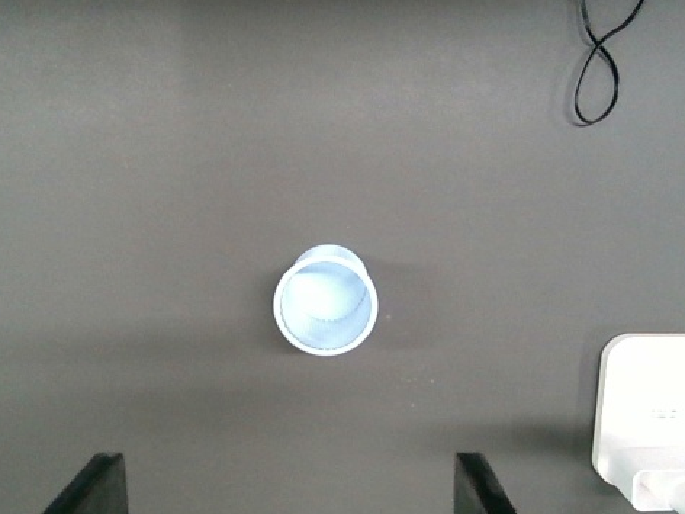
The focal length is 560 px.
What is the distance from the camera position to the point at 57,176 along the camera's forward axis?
0.562m

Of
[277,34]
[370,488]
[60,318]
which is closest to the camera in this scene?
[277,34]

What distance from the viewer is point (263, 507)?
62.7 cm

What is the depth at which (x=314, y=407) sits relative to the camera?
60.8 centimetres

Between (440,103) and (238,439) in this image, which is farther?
(238,439)

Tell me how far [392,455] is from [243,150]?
36.6 centimetres

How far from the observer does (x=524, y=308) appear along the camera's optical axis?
59.5cm

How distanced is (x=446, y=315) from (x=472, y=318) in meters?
0.028

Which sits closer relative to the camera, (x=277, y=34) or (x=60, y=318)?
(x=277, y=34)

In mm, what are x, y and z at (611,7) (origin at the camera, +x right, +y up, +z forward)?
(255, 236, 550)

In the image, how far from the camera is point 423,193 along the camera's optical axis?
574 millimetres

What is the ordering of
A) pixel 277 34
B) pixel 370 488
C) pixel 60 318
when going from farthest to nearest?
pixel 370 488 → pixel 60 318 → pixel 277 34

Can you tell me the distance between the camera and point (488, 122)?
56.4 centimetres

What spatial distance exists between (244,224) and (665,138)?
16.84 inches

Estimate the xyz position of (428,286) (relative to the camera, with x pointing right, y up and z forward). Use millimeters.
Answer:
(89, -31, 589)

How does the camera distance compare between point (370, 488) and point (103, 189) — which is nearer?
point (103, 189)

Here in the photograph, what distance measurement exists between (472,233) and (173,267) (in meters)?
0.311

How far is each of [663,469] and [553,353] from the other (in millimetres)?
149

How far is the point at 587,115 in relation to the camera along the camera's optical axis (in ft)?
1.854

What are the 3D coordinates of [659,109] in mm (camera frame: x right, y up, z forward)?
(310, 144, 566)

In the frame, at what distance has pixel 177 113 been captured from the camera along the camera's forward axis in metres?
0.555

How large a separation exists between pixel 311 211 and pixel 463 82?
0.195 meters

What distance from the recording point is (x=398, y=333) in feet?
1.958
